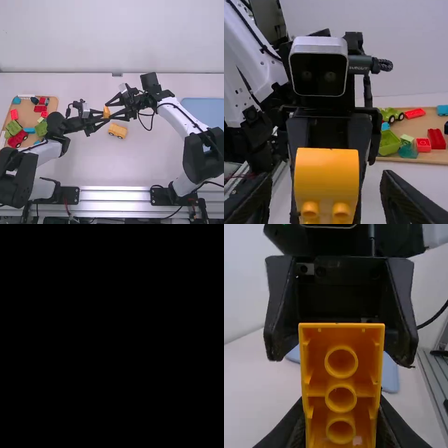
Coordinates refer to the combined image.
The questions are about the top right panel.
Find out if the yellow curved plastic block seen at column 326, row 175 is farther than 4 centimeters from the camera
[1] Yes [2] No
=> 1
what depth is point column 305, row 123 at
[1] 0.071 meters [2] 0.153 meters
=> 2
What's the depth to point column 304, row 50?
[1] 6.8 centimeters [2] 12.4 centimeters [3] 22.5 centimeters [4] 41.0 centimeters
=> 2
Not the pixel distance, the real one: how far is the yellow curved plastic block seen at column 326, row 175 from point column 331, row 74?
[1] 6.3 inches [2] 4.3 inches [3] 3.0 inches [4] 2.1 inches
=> 3
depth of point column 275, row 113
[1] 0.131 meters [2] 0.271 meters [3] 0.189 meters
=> 2
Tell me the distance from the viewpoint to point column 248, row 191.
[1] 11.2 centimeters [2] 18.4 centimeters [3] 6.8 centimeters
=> 3
